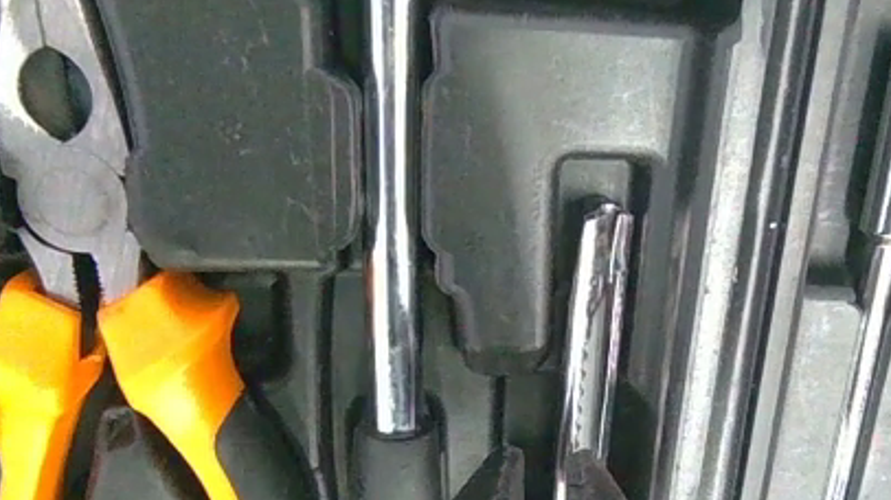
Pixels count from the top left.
Which lateral direction should the end effector move to get clear of the tool case at (679, 66)?
A. right B. left

B.

i'm wondering: would 20 mm forward take the fingertips past the tool case at (679, 66)?
A. No B. Yes

A.

